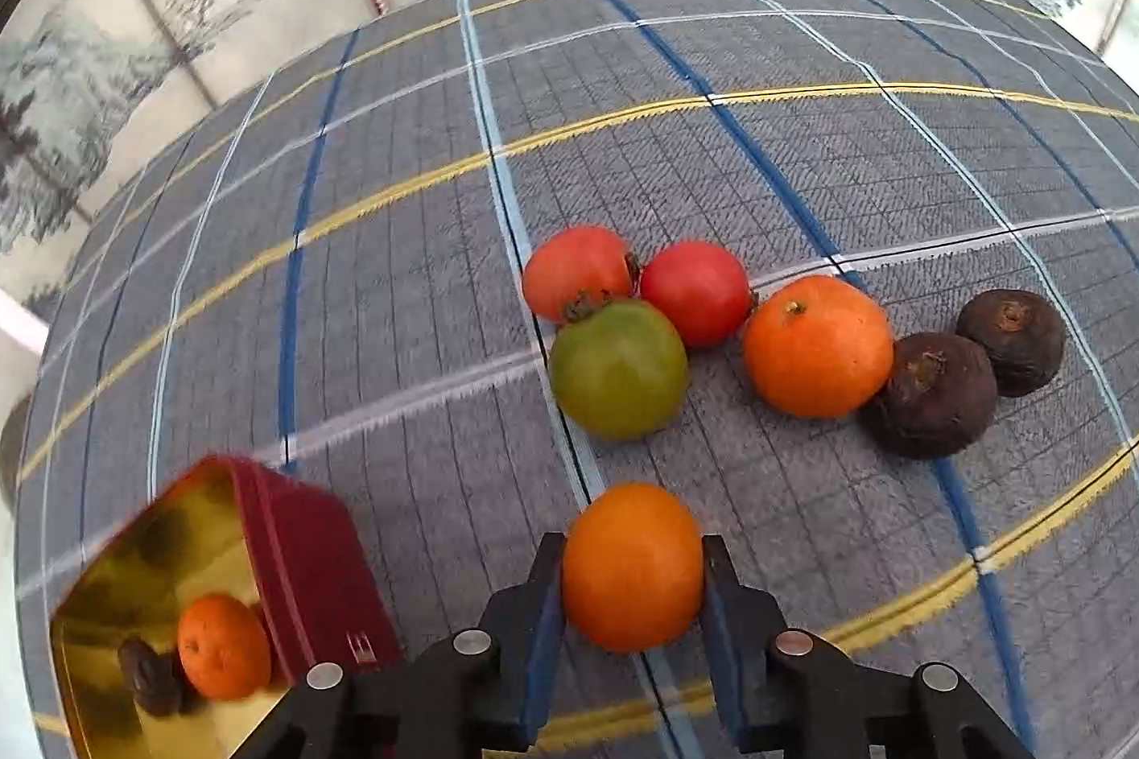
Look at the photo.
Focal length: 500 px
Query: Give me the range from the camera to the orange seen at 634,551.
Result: 3.9 inches
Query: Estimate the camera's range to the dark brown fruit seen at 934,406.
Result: 4.5 inches
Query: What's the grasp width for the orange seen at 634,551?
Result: 1.2 inches
